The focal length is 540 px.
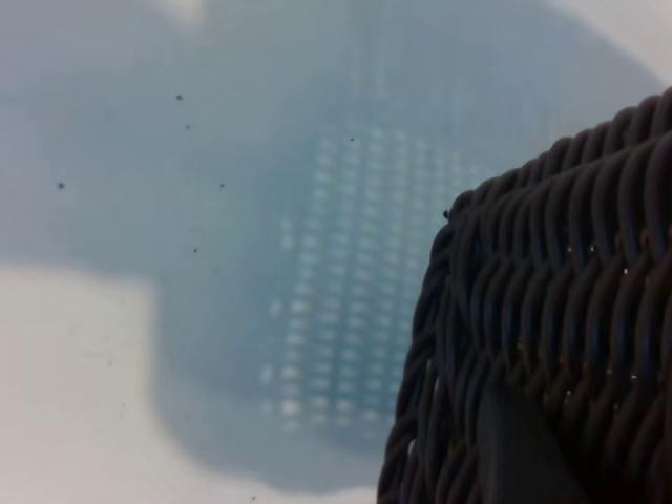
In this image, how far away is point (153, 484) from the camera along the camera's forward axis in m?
0.18

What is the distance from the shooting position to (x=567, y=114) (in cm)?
29.0

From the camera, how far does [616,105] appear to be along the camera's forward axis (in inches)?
12.47

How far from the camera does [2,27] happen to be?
0.15 m

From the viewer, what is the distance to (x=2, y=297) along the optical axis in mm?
155

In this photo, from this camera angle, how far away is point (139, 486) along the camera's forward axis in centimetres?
17.4
